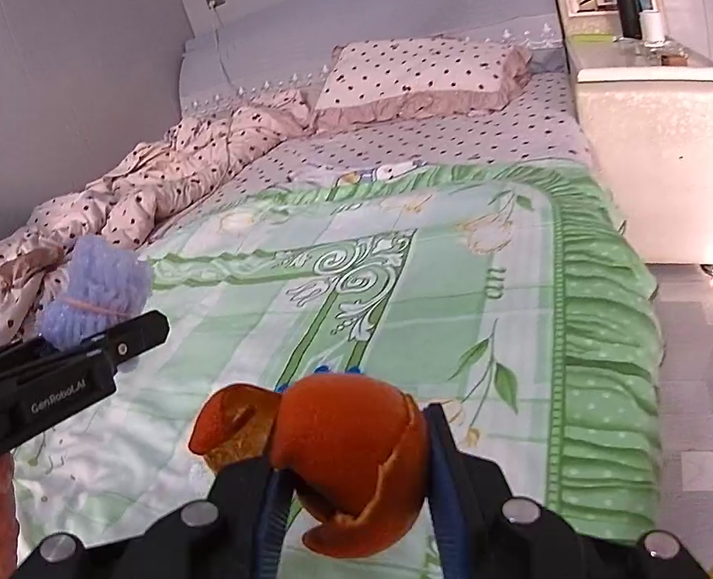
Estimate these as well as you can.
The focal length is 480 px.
1. For the log: distance between the orange peel at (349, 453) and point (545, 142)?
[a] 3.35 m
[b] 0.65 m
[c] 1.94 m
[d] 1.12 m
d
2. Range to the orange peel at (349, 453)?
[a] 0.06 m
[b] 0.10 m
b
3. What distance is point (264, 299) from the camera at?
[a] 1.53 m
[b] 0.72 m
b
4. What's the depth of point (259, 180) in this frame?
[a] 2.62 m
[b] 1.43 m
b
5. Of point (213, 574) and point (680, 261), which is a longer way from the camera?
[a] point (213, 574)
[b] point (680, 261)
b
6. How far away does point (562, 260) sit from the point where this was shot?
[a] 0.25 m
[b] 0.54 m
[c] 1.17 m
[d] 2.54 m
b
